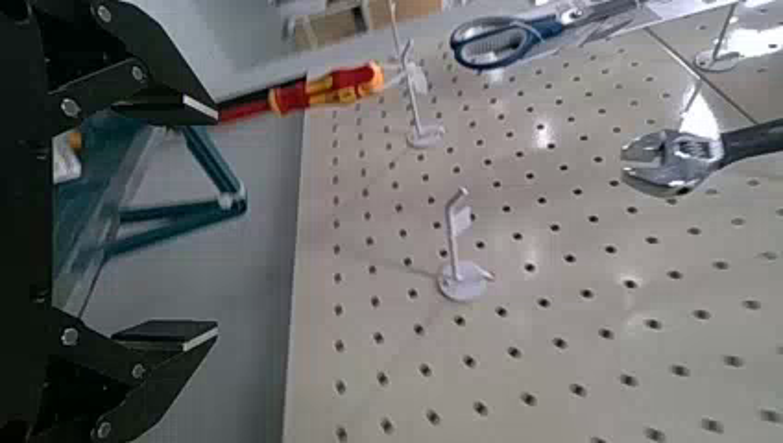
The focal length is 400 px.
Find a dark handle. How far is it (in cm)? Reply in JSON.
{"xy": [758, 141], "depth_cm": 20.6}
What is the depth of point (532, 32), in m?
0.315
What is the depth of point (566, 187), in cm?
32.6
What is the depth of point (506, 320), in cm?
26.9
